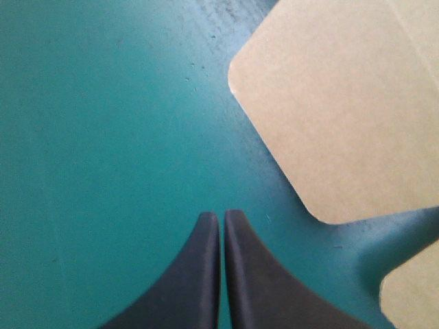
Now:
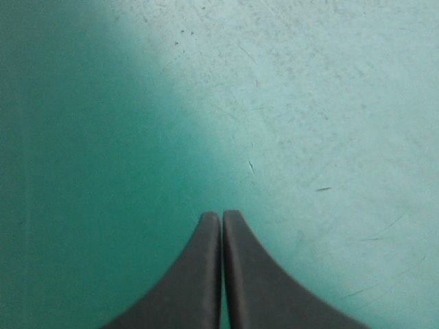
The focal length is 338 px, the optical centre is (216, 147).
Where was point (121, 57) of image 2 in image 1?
[131, 90]
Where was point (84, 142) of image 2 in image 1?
[105, 183]
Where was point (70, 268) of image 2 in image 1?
[109, 302]
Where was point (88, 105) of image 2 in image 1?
[104, 143]
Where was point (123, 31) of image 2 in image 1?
[130, 59]
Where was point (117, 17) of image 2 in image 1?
[121, 40]
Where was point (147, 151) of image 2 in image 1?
[168, 196]
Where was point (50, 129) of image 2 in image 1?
[68, 167]
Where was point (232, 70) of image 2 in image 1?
[247, 116]
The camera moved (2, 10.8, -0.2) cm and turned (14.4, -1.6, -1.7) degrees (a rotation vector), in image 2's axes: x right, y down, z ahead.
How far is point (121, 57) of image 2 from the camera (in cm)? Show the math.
In image 1: (131, 90)
Lens distortion: small
Corrected for the turn = (131, 90) rotated by (-14.4, 1.6, 1.7) degrees = (142, 173)
Disparity in y = 173 − 57 = 116 px
Pixels from centre = 173 − 147 = 26 px
Depth = (focal length × move down − pixels from centre × move ahead) / disparity = (338 × 10.8 − 26 × (-0.2)) / 116 = (3650.4 − (-5.2)) / 116 = 3655.6 / 116 = 31.5 cm
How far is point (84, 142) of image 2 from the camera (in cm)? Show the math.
In image 1: (105, 183)
Lens distortion: small
Corrected for the turn = (105, 183) rotated by (-14.4, 1.6, 1.7) degrees = (107, 269)
Disparity in y = 269 − 142 = 127 px
Pixels from centre = 269 − 147 = 122 px
Depth = (focal length × move down − pixels from centre × move ahead) / disparity = (338 × 10.8 − 122 × (-0.2)) / 127 = (3650.4 − (-24.4)) / 127 = 3674.8 / 127 = 28.9 cm
